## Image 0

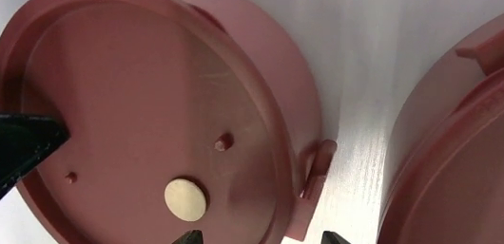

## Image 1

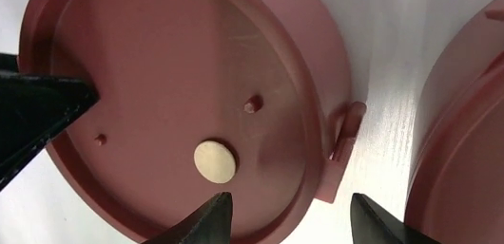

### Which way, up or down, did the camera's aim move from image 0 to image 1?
down

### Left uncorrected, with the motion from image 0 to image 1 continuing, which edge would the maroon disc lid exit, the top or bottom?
top

